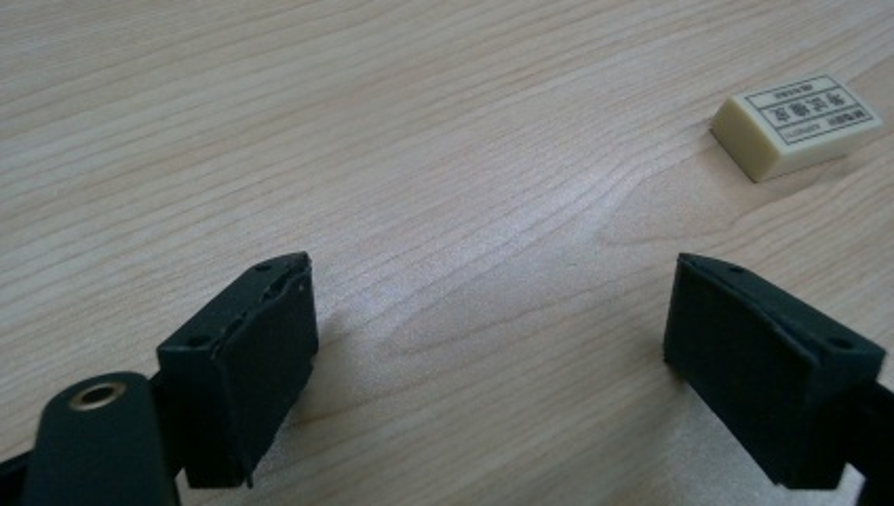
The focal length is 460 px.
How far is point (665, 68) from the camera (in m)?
0.147
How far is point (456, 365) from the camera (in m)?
0.102
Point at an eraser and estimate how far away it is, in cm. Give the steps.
Location: (798, 123)
Opposite edges: (783, 84), (810, 166)
Apparent span = √((810 − 783)² + (166 − 84)²) = 86 px
Actual span ≈ 2.3 cm
Distance = focal length × actual span ÷ apparent span = 460 × 2.3 ÷ 86 = 12.3 cm
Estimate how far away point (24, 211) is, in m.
0.120
